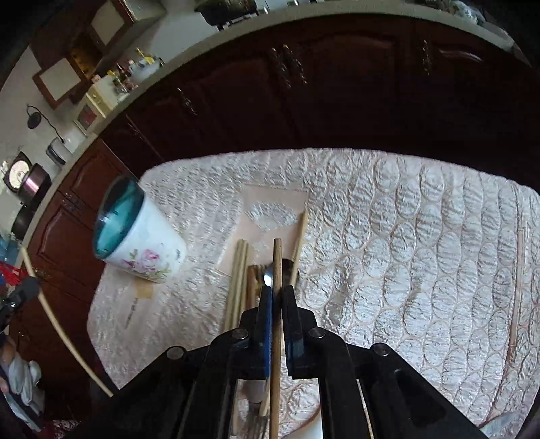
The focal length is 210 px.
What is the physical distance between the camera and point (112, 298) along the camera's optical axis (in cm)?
32.4

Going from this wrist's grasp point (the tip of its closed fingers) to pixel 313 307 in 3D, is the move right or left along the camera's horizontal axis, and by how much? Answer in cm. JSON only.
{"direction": "right", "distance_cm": 4.1}

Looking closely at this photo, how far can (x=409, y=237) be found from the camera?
0.619 ft

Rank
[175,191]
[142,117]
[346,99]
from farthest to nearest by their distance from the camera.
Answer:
[142,117] > [346,99] > [175,191]

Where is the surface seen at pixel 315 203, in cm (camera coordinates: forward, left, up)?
(24.3, -5.1, 4.4)

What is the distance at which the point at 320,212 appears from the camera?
0.240 m

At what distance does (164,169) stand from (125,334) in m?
0.341

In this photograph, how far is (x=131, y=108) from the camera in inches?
26.09

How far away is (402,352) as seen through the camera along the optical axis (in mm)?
146

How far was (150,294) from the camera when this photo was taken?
0.958 feet

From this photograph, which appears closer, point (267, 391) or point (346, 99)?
point (267, 391)

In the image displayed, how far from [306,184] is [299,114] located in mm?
521

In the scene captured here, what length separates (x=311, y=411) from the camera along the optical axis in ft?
0.480

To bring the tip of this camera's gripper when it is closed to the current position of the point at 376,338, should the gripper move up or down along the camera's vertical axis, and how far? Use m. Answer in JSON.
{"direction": "down", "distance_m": 0.057}

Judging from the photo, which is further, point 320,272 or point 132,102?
point 132,102

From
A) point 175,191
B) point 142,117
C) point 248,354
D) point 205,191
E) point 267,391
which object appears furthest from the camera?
point 142,117

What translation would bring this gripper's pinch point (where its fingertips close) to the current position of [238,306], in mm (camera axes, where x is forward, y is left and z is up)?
(102, 41, -41)

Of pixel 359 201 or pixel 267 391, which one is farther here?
pixel 359 201

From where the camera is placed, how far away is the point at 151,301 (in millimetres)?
284

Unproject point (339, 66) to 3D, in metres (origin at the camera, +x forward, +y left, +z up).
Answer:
(0.423, -0.194, 0.502)

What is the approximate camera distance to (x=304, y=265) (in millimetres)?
231

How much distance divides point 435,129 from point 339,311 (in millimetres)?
708

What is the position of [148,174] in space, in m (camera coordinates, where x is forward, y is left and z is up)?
(0.427, 0.302, 0.161)

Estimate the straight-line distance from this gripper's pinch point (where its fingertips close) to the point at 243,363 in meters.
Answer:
0.066

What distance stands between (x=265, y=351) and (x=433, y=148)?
82.7cm

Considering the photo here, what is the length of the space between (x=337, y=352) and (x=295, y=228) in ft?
0.642

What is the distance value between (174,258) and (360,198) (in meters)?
0.266
